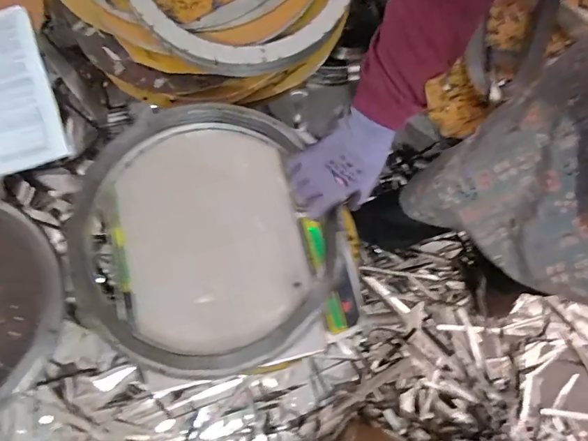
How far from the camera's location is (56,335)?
63.3cm

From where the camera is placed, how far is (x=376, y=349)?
1024 mm

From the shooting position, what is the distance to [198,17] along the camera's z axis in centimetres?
62.0

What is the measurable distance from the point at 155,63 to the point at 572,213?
642 millimetres

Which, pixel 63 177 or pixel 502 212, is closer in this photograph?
pixel 502 212

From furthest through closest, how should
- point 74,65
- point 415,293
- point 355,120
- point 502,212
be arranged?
point 74,65
point 415,293
point 502,212
point 355,120

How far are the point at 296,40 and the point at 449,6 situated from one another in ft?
0.925

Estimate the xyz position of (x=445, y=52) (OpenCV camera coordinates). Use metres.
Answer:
(0.151, -0.167, 0.402)

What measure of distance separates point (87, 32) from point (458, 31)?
57.5 centimetres

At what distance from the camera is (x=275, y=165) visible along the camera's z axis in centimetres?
57.3

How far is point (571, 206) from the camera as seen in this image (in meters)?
0.512

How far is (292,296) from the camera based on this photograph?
1.740 ft

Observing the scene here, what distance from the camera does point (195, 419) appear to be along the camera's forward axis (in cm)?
98.6

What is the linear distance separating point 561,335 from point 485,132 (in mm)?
765

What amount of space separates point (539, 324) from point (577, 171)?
0.717 meters

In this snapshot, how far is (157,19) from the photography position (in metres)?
0.579

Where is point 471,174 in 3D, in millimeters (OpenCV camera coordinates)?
(260, -67, 590)

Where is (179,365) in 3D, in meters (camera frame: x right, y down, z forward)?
(-0.143, 0.182, 0.505)

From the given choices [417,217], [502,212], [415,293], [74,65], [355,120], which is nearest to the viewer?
[355,120]

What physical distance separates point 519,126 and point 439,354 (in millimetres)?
691

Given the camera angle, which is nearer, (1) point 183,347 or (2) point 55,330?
(1) point 183,347

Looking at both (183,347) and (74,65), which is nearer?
(183,347)

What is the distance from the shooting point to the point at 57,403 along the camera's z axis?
976 mm
